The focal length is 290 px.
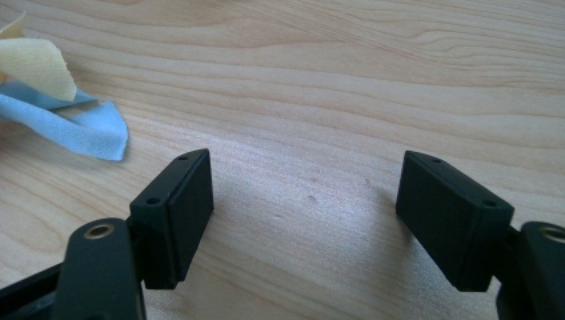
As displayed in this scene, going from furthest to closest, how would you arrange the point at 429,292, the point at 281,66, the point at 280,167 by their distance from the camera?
1. the point at 281,66
2. the point at 280,167
3. the point at 429,292

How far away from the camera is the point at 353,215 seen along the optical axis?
0.103 meters

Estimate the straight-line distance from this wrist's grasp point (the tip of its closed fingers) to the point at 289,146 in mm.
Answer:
14

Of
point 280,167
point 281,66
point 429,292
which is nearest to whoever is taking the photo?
point 429,292

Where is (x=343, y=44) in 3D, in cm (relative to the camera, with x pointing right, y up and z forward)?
(3.1, 5.8, 14.5)

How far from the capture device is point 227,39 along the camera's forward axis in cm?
14.7

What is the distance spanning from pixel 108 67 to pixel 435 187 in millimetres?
146

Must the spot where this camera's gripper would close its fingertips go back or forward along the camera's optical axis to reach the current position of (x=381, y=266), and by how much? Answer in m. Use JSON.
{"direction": "back", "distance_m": 0.018}

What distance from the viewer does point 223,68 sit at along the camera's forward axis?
137mm

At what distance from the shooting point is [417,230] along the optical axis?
0.082 m

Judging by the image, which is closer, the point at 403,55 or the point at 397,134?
the point at 397,134

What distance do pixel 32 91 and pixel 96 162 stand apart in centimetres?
3.7

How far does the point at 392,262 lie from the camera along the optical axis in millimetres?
95

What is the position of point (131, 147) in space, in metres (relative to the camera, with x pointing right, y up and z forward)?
(-0.061, 0.005, 0.116)

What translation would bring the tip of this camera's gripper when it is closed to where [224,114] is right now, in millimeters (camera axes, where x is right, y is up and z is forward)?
(-33, 26, 12)

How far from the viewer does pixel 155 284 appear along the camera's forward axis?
66mm

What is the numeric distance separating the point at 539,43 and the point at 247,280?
0.181m

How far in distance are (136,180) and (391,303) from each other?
98 millimetres

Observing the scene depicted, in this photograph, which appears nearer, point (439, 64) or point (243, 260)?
point (243, 260)

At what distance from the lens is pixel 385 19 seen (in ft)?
0.508

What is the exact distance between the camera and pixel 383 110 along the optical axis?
0.126 metres

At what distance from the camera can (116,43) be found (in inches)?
5.71

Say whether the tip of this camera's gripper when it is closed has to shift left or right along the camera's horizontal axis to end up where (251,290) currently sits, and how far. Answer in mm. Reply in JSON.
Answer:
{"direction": "left", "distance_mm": 19}

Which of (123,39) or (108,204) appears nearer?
(108,204)

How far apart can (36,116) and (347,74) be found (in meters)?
0.124

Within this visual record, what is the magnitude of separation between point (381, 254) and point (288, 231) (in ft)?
0.105

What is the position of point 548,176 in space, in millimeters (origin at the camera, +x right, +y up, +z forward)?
(102, -6, 110)
